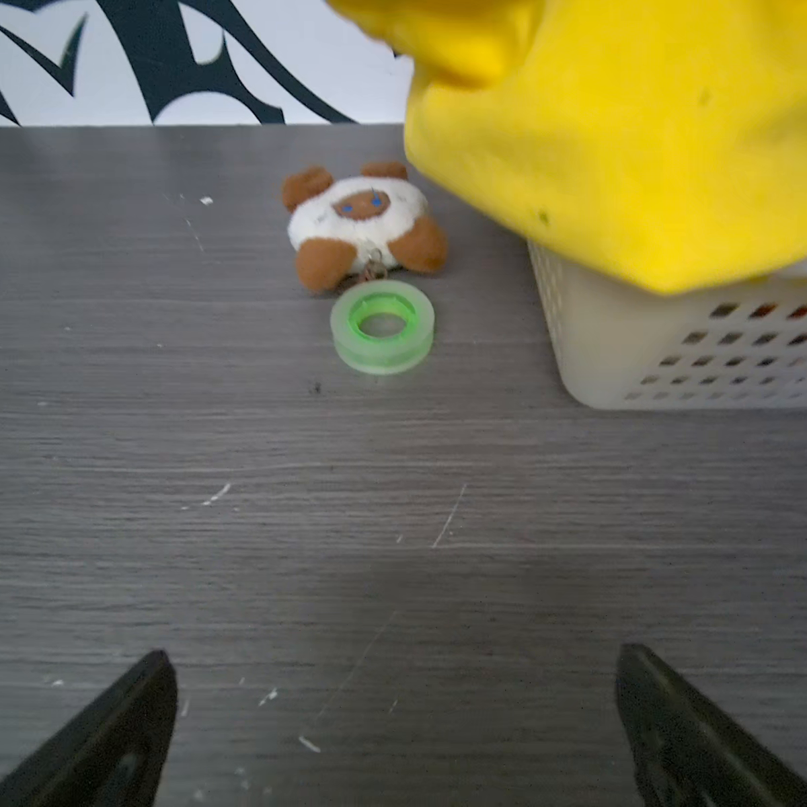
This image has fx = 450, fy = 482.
> How far ahead of your fingertips is the basket @ [761, 350], counting only the way the gripper faces?
85 mm forward.
> Please say if the basket @ [761, 350] is on the left or right of the tool.
Right for the basket @ [761, 350].
> Seen from my wrist camera, is the basket @ [761, 350] above or below my line, and how far?
Jog 33 mm up.
